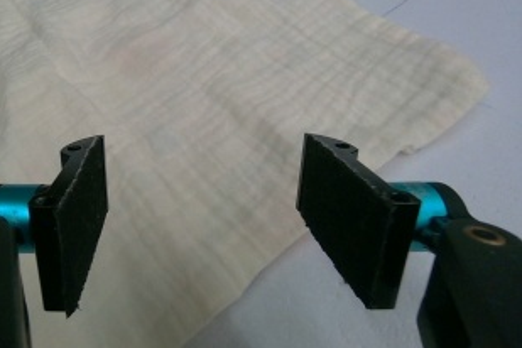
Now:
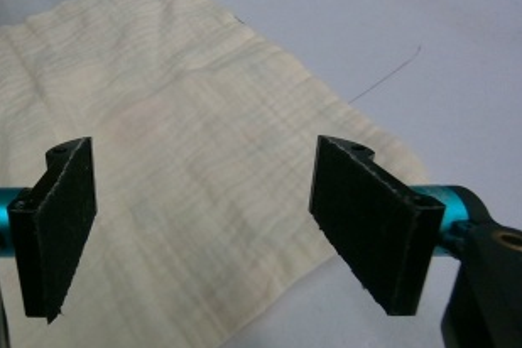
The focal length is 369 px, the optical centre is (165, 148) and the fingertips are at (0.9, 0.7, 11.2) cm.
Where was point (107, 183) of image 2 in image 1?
[117, 113]
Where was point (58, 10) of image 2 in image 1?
out of view
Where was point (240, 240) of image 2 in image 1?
[275, 157]
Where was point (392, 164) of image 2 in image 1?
[440, 66]
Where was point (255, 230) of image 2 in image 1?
[293, 143]
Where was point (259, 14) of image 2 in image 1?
out of view
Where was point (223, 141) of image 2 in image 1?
[245, 62]
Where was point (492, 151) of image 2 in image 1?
out of view
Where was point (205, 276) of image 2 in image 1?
[238, 200]
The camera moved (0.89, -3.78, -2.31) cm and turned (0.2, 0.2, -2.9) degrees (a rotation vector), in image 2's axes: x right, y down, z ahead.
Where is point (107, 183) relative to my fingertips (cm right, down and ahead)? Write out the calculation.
Same point in image 1: (117, 113)
Lens distortion: small
Without the rotation = (117, 113) rotated by (-0.2, -0.2, 2.9) degrees = (118, 112)
Disparity in y = 112 - 183 = -71 px
Pixels from centre = 112 - 148 = -36 px
Depth = (focal length * move down - pixels from centre * move ahead) / disparity = (369 * (-3.78) - (-36) * (-2.31)) / (-71) = (-1394.82 - 83.16) / (-71) = -1477.98 / (-71) = 20.8 cm
Right of the camera = (x - centre x) * depth / focal length = (107 - 165) * 20.8 / 369 = -3.3 cm
Down from the camera = (y - centre y) * depth / focal length = (183 - 148) * 20.8 / 369 = 2.0 cm
From the fingertips = (right, down, depth) - fingertips = (-3.3, 2.0, 20.8) - (0.9, 0.7, 11.2) = (-4.2, 1.3, 9.6) cm
Between the fingers? no
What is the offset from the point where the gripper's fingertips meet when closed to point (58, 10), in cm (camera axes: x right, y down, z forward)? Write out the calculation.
Same point in image 1: out of view, so can't triangulate
Estimated depth ~ 31.7 cm
Right of the camera = (x - centre x) * depth / focal length = (58 - 165) * 31.7 / 369 = -9.2 cm
Down from the camera = (y - centre y) * depth / focal length = (10 - 148) * 31.7 / 369 = -11.9 cm
From the fingertips = (right, down, depth) - fingertips = (-9.2, -11.9, 31.7) - (0.9, 0.7, 11.2) = (-10.1, -12.6, 20.5) cm
Between the fingers? no
